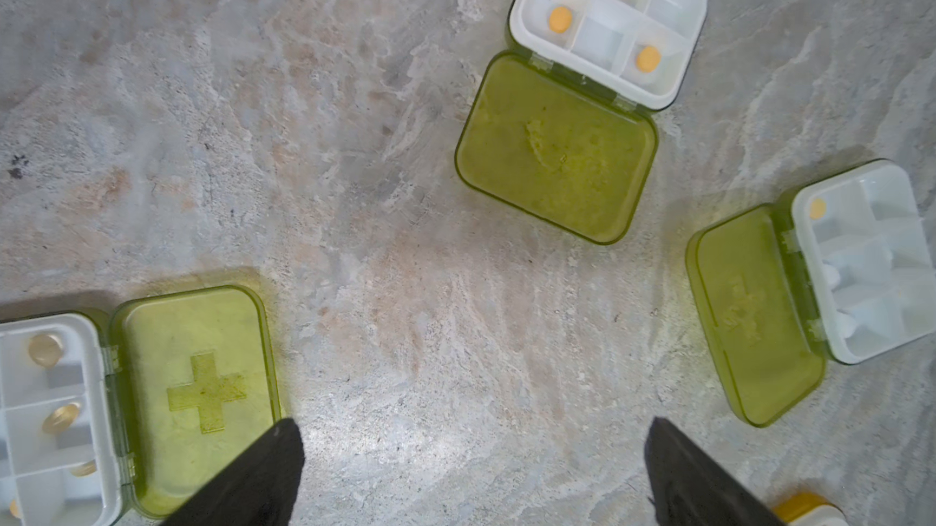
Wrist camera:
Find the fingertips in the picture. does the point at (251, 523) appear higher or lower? In the picture, the point at (251, 523) appears lower than the fingertips.
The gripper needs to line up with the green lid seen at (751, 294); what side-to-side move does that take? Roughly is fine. My estimate is 16 cm right.
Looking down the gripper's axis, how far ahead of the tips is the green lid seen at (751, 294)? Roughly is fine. The green lid seen at (751, 294): 11 cm.
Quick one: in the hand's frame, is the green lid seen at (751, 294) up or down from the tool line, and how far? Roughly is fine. You'd move 4 cm down.
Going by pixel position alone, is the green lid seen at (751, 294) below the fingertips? No.
